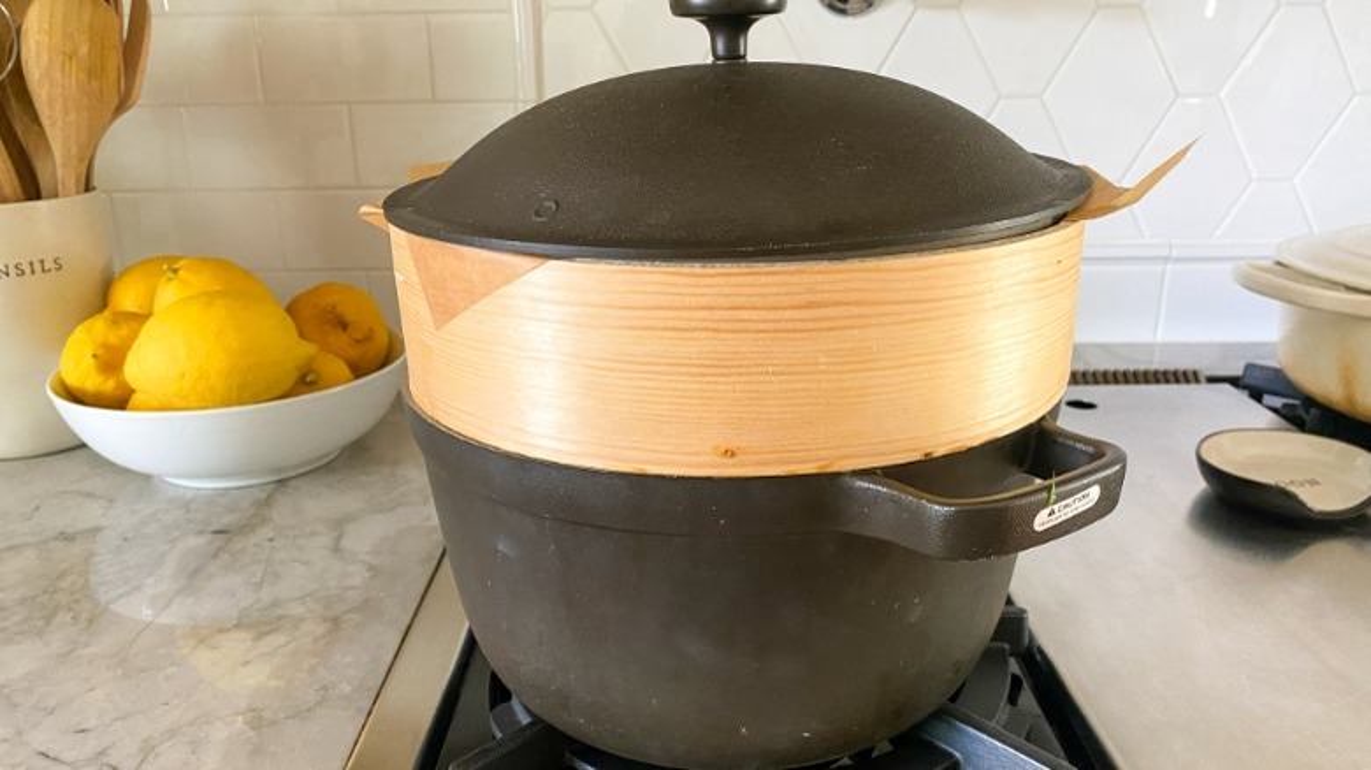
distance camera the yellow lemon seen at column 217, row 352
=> 73.9 cm.
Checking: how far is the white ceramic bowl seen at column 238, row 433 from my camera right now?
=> 76.0 cm.
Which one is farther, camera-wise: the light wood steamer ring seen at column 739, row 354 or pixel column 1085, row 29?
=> Pixel column 1085, row 29.
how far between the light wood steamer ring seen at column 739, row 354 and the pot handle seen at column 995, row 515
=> 10.6 cm.
